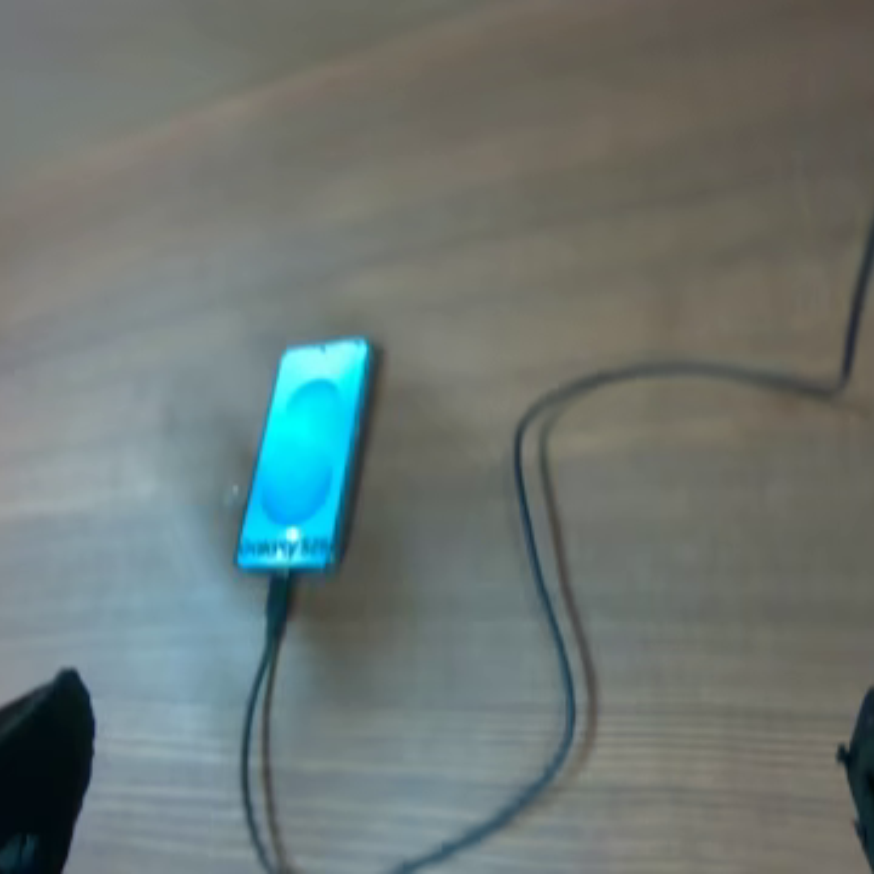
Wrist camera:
Is the gap between the fingertips and the phone smaller than 0.6 metres?
yes
